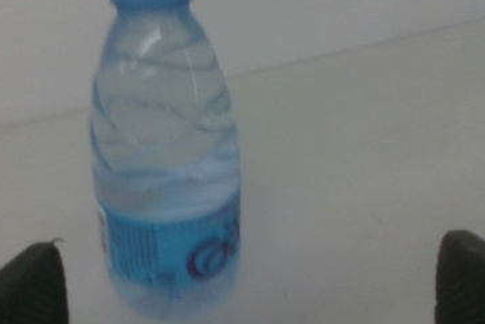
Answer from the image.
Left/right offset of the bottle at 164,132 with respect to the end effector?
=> 3.0 centimeters left
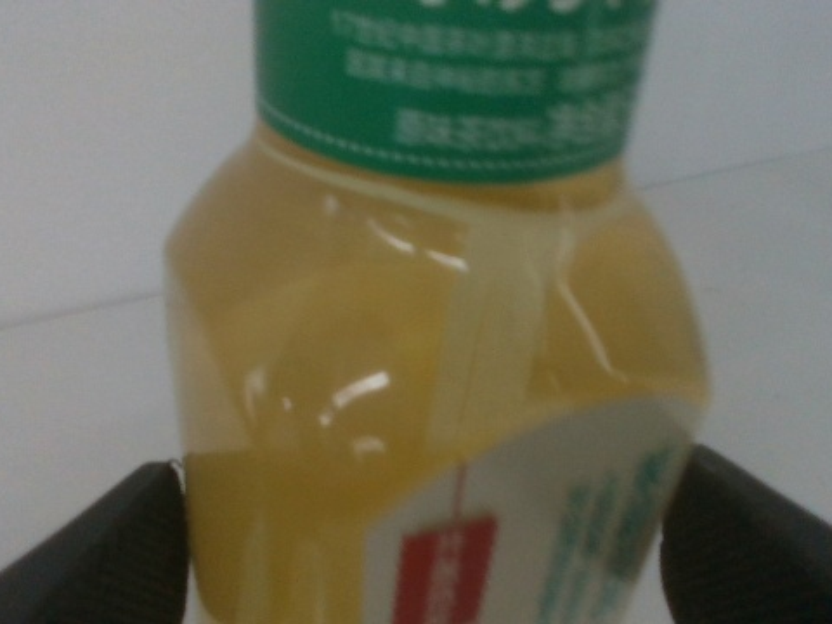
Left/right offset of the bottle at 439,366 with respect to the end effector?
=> 1.2 centimeters right
